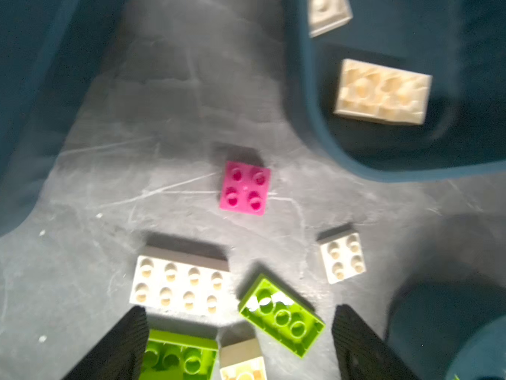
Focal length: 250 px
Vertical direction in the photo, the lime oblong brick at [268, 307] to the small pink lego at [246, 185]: up.
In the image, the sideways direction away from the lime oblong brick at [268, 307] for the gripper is left.
